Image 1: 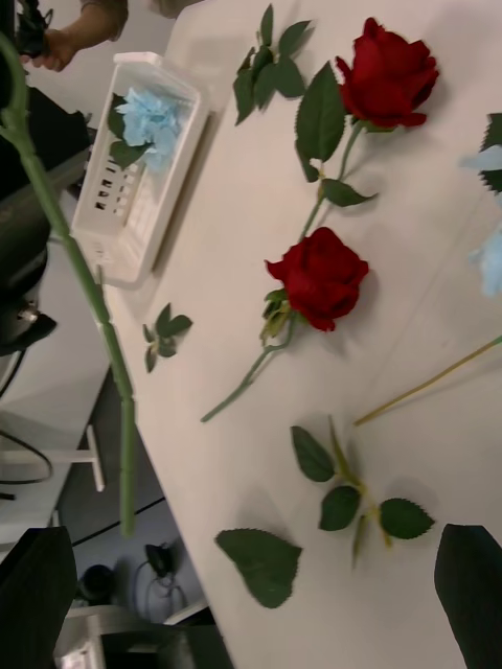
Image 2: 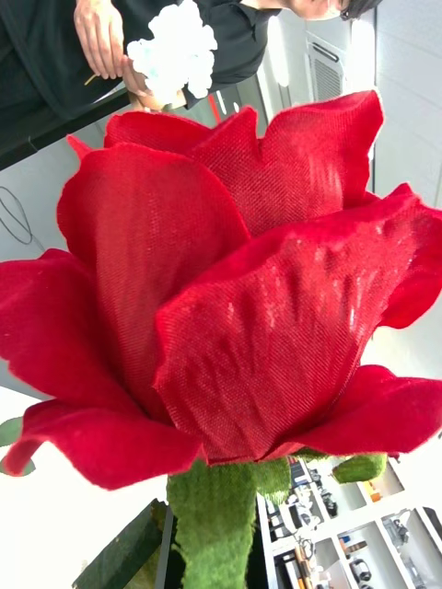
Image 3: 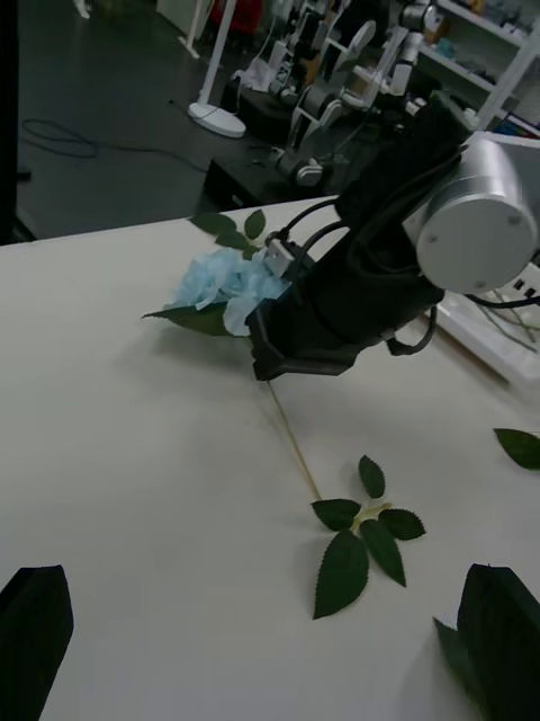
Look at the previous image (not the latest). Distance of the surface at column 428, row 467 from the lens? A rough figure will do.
515 cm.
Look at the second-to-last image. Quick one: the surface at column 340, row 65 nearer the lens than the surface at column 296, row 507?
No.
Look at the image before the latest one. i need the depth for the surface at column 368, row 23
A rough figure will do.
298 cm from the camera.
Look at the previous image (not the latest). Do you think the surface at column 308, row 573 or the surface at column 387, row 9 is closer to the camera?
The surface at column 308, row 573 is closer.
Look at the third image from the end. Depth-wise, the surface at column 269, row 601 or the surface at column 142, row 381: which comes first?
The surface at column 269, row 601 is closer to the camera.
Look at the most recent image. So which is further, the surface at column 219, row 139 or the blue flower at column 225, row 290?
Farther: the surface at column 219, row 139
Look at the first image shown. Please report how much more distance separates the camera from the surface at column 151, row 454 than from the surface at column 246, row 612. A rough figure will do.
Looks like 24 cm.
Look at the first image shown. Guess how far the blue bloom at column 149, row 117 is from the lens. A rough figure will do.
Estimated at 72 cm.
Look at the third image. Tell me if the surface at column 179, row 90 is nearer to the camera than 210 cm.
No.
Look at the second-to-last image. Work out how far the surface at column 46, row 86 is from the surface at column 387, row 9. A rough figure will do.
316 cm
